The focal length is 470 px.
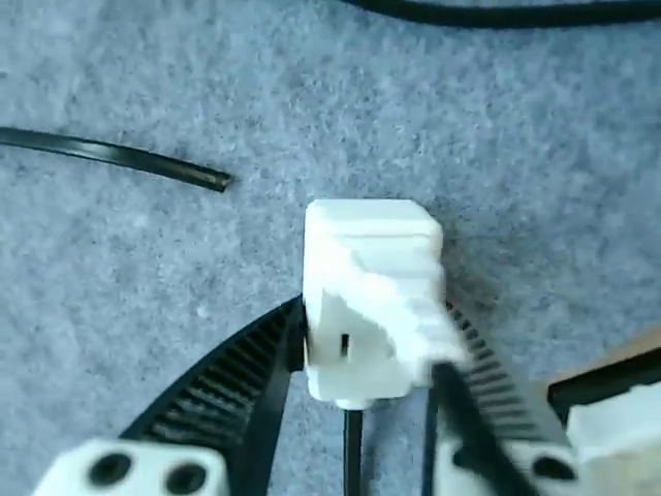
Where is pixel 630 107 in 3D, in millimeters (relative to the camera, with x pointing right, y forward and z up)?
(61, 95, 29)

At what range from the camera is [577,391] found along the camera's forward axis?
0.119 meters

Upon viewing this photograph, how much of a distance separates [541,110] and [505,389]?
0.189ft

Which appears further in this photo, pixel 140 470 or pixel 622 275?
pixel 622 275

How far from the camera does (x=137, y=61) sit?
0.106m

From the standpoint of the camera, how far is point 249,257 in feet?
0.395

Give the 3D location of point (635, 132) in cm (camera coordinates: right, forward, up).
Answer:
(6.3, 9.6, 2.4)

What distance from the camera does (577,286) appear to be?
109mm

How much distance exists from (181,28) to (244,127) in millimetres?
24

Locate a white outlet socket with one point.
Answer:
[371,258]

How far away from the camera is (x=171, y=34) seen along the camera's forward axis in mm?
103

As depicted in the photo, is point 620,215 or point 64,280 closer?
point 620,215

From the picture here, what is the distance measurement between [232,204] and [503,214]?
6.4 centimetres

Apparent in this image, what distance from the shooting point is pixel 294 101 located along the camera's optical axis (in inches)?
4.11

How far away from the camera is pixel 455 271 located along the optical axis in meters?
0.114

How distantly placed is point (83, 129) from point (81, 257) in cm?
3.5

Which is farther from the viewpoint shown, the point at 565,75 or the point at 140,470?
the point at 565,75

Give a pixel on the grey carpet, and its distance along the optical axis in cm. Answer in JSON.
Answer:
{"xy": [124, 269], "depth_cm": 12.7}

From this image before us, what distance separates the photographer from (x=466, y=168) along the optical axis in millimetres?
104
